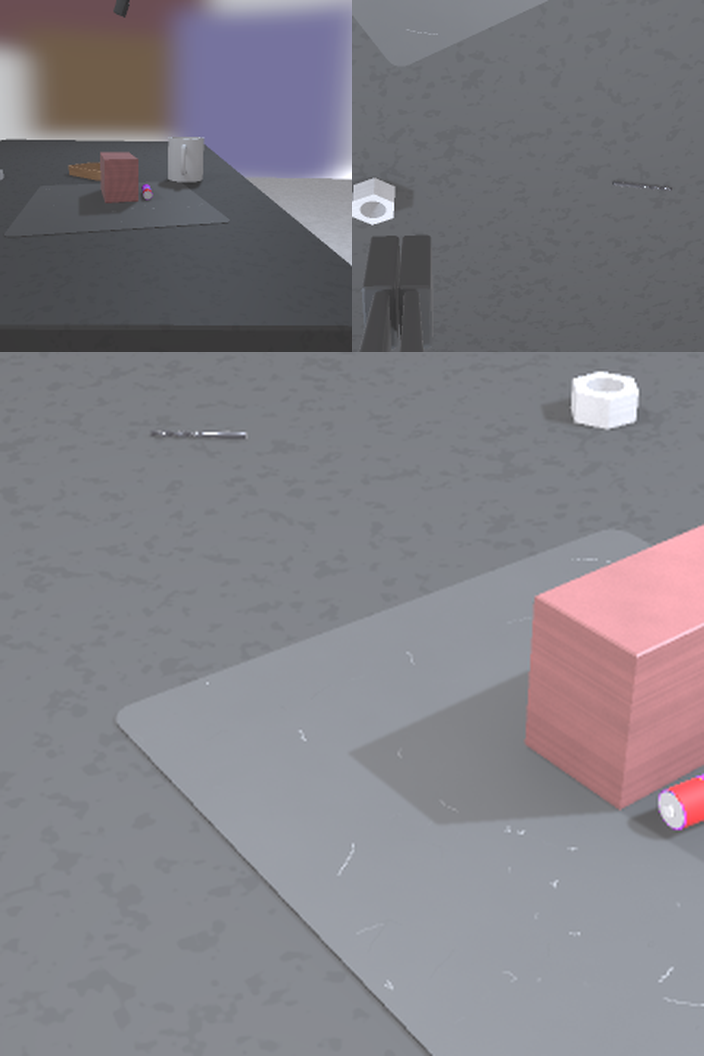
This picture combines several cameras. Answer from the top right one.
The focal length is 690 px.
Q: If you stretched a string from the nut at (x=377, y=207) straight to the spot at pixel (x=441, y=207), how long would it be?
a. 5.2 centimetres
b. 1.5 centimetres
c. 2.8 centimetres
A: a. 5.2 centimetres
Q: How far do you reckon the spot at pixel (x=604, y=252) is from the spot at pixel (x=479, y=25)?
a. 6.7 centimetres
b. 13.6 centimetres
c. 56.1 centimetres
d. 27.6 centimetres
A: d. 27.6 centimetres
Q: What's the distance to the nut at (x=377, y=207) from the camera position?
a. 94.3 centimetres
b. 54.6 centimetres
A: b. 54.6 centimetres
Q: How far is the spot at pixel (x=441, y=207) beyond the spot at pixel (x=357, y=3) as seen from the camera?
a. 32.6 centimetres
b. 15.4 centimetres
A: b. 15.4 centimetres
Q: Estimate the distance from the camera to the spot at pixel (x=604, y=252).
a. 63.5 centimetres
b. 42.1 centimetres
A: a. 63.5 centimetres
